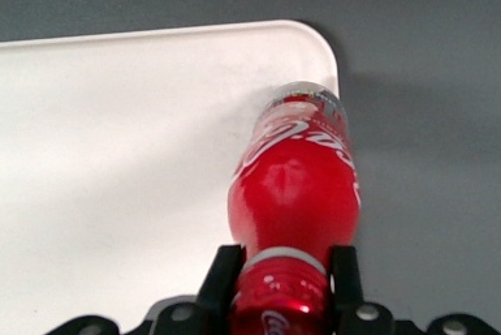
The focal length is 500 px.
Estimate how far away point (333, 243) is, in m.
0.153
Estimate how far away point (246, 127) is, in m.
0.341
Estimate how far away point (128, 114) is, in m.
0.339
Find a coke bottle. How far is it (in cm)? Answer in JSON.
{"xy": [294, 180], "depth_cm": 16.7}
